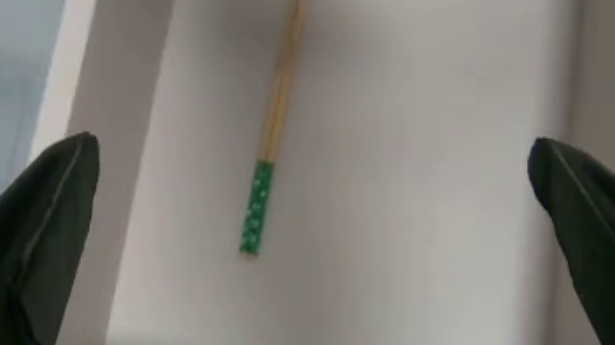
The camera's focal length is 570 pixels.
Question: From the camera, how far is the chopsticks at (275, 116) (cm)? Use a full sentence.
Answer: The range from the camera to the chopsticks at (275, 116) is 45.4 cm.

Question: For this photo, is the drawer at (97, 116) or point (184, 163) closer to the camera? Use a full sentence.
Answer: Looking at the drawer at (97, 116) and point (184, 163), what sits nearer the lens is the drawer at (97, 116).

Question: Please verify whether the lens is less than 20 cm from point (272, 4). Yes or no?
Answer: No

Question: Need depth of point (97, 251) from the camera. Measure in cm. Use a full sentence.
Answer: The estimated depth of point (97, 251) from the camera is 39.6 cm.

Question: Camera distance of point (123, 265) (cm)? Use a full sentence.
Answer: The depth of point (123, 265) is 44.3 cm.

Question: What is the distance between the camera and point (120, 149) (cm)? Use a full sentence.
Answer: Point (120, 149) appears at a camera distance of 40.6 cm.

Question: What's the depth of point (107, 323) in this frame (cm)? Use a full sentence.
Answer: Relative to the camera, point (107, 323) sits at a depth of 43.4 cm.

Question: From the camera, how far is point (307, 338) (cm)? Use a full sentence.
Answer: The picture puts point (307, 338) at a depth of 44.5 cm.

